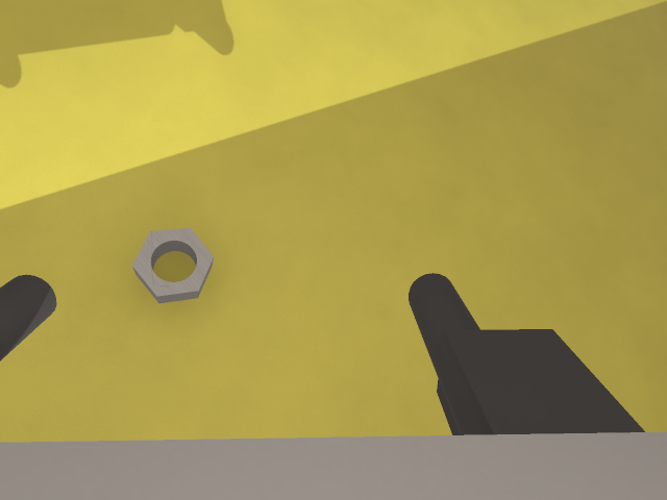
* **tool tip to the nut (millimeters):** 117
* **Image-frame vertical shift to point the jaws at pixel (26, 389):** down
* **finger-to-pixel (139, 239) gap (millimeters):** 134
* **end effector lateral offset to pixel (26, 389) (millimeters):** left 106
* **pixel (26, 389) camera depth (millimeters):** 195
* **pixel (611, 273) left or right of hand:** right
